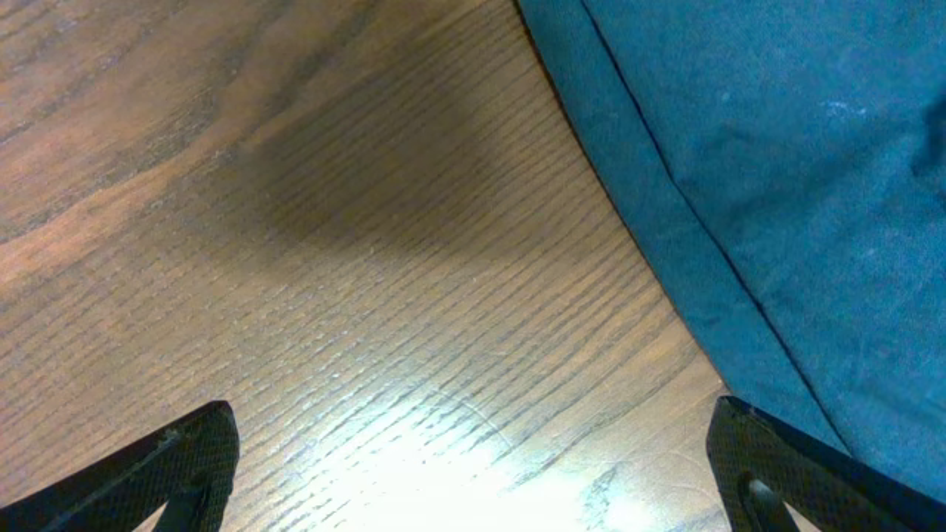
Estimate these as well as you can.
Query: Looking at this frame, how far are the fingertips from the fabric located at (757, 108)? A rough figure will do. Don't use digits.
Result: seventeen centimetres
